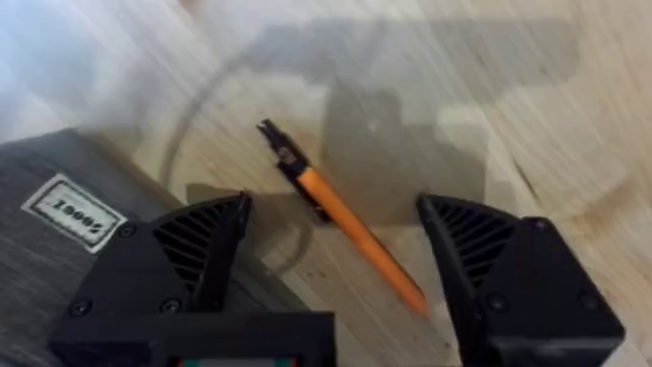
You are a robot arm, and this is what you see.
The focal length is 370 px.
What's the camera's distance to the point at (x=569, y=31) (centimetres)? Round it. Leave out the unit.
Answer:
18
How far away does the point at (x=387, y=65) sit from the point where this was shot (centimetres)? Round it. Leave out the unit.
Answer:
19
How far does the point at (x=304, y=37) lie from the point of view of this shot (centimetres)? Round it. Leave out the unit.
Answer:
19
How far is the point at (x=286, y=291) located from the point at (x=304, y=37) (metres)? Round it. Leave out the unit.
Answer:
0.15
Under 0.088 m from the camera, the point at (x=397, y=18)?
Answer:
No.
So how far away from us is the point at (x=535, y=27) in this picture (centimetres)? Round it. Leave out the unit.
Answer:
18
